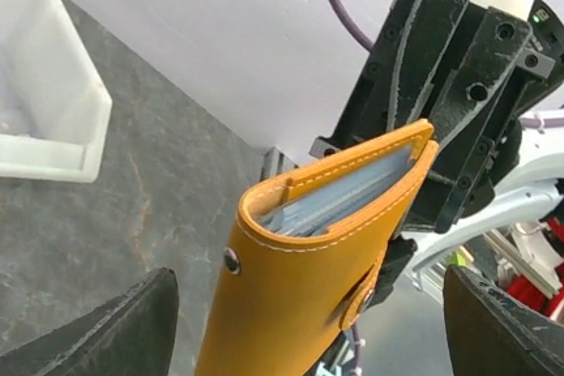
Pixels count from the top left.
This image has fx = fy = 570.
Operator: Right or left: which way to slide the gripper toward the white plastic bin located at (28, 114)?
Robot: left
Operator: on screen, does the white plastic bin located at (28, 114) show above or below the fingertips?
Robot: above
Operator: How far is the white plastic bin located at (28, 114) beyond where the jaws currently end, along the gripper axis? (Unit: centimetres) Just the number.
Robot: 28.4
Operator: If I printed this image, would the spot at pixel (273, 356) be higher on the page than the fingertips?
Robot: no
